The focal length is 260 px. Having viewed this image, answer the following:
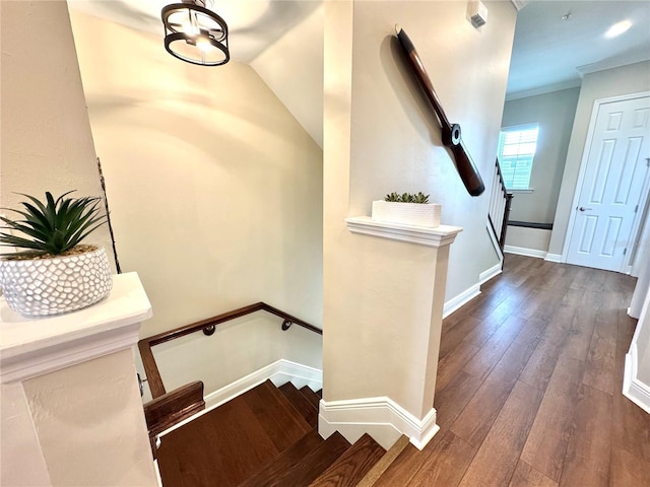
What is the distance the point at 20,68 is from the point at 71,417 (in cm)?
70

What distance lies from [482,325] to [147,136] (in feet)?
9.58

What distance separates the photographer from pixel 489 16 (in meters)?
2.11

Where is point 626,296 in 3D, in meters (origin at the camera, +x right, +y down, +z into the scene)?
(3.20, 0.57, 2.80)

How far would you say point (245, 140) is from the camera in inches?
84.7

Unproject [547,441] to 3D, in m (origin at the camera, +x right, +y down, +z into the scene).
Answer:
(1.05, 0.94, 1.25)

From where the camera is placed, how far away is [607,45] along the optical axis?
3.00m

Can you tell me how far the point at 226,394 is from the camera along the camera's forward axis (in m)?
2.44

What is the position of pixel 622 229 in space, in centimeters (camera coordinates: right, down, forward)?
(399, -18, 355)

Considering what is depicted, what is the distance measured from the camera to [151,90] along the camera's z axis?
5.62 feet

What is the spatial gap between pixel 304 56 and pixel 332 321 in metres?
1.70

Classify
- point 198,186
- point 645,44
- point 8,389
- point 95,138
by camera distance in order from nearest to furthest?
point 8,389 < point 95,138 < point 198,186 < point 645,44

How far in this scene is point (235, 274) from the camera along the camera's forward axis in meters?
2.32

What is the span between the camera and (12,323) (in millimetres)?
419

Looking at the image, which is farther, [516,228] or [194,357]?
[516,228]

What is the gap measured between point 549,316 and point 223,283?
2.91 meters

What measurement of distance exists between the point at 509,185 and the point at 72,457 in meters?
6.01

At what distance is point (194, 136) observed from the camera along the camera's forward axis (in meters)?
1.91

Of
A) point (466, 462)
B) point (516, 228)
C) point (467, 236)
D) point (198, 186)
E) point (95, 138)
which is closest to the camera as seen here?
point (466, 462)

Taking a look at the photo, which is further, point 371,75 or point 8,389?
point 371,75

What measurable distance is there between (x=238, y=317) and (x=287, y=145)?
1.62 m

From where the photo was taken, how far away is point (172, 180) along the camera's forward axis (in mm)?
1869

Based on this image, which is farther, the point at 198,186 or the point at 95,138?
the point at 198,186
